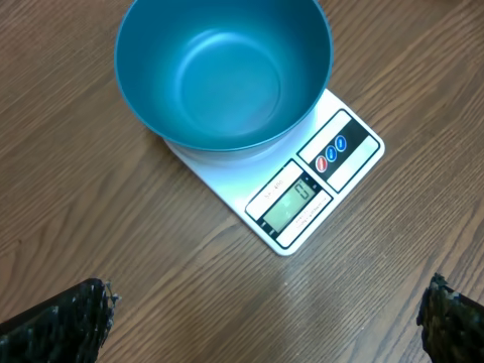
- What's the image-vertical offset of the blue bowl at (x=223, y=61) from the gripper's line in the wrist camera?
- 1.5 inches up
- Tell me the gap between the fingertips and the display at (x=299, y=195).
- 8.5 inches
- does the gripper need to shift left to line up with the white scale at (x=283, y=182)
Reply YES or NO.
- NO
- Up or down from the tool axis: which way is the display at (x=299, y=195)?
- down
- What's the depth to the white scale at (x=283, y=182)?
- 12.1 inches
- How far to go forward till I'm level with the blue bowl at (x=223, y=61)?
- 10.3 inches
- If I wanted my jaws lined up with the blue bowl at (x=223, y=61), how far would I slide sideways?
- 1.7 inches to the left
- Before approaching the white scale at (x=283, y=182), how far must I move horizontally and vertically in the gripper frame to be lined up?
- 0.6 inches to the right, 2.5 inches down
